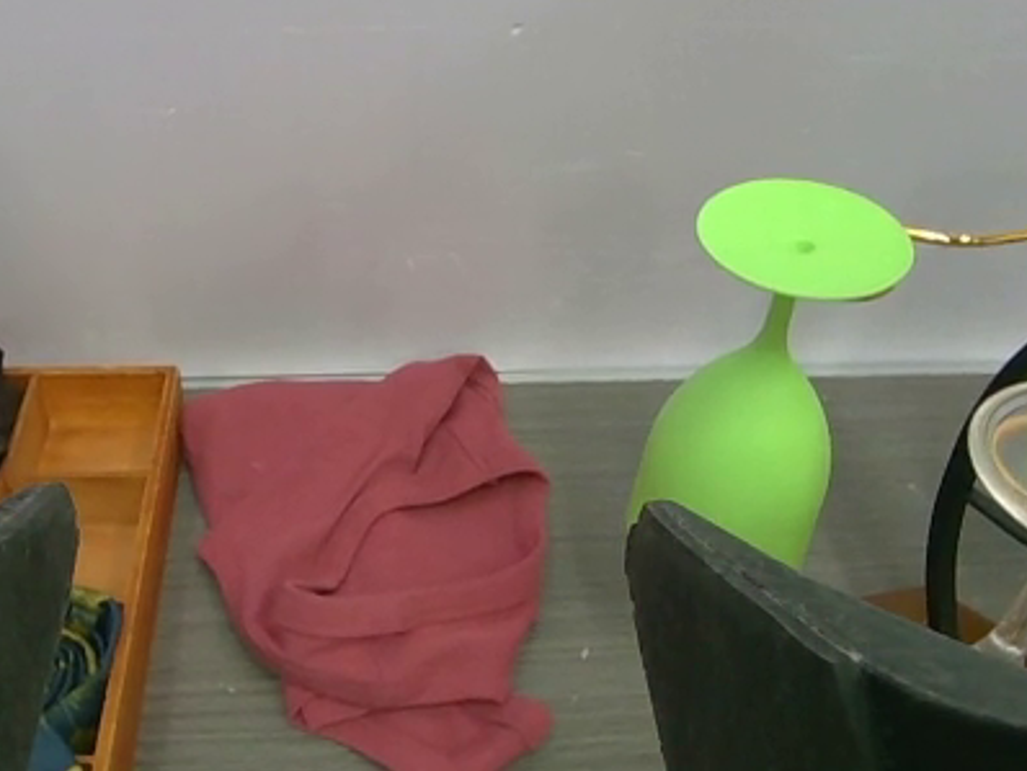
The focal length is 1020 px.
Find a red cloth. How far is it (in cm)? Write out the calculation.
Pixel: (372, 547)
Edges: (230, 614), (542, 573)
Span in the image = √((542 − 230)² + (614 − 573)²) = 315 px
Actual span ≈ 16.5 cm
Depth = focal length × actual span ÷ span in the image = 1020 × 16.5 ÷ 315 = 53.4 cm
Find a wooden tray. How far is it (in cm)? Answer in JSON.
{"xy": [96, 431], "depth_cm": 64.2}
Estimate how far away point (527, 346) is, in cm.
69.6
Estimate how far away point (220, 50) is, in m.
0.550
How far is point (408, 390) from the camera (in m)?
0.631
